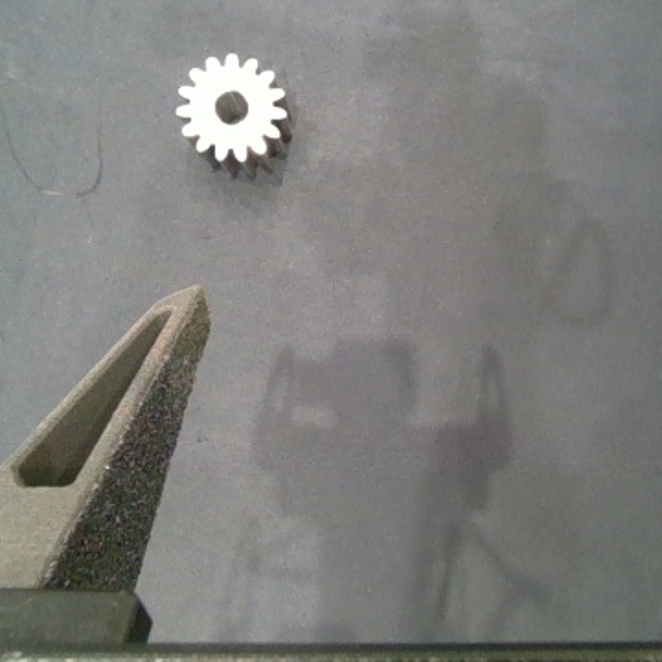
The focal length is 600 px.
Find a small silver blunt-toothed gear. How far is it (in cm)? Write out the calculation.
Pixel: (238, 113)
Opposite edges: (192, 82), (282, 145)
Span in pixels = √((282 − 192)² + (145 − 82)²) = 110 px
Real span ≈ 4.9 cm
Distance = focal length × real span / span in pixels = 600 × 4.9 / 110 = 26.7 cm
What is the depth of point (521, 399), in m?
0.313
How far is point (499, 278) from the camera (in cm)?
31.2
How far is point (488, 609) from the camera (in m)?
0.311
